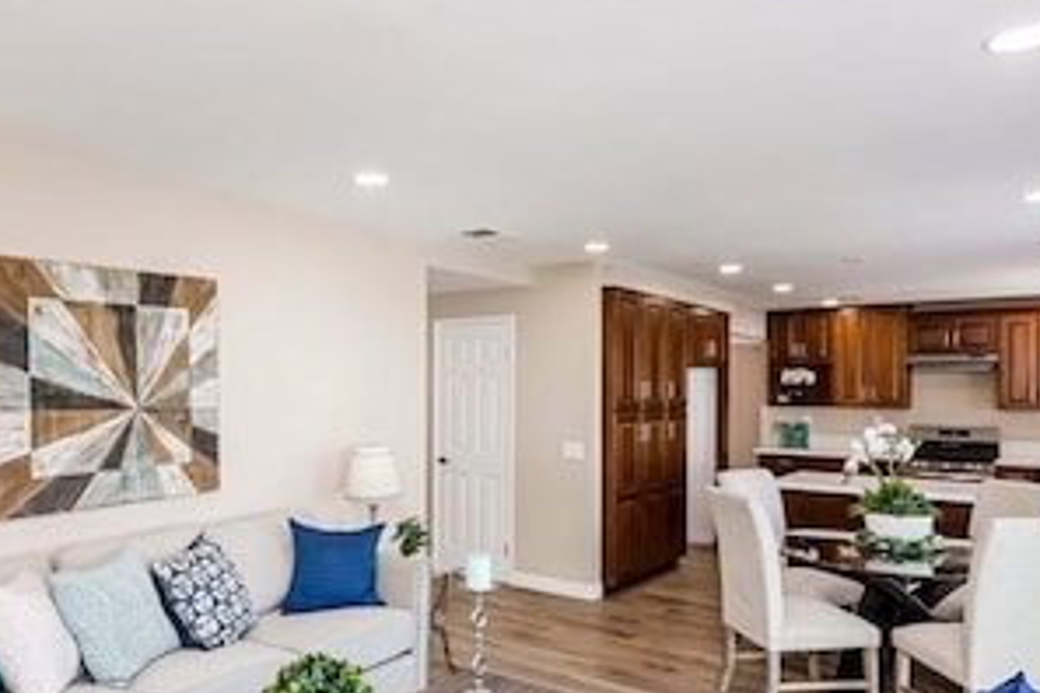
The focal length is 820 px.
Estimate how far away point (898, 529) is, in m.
3.859
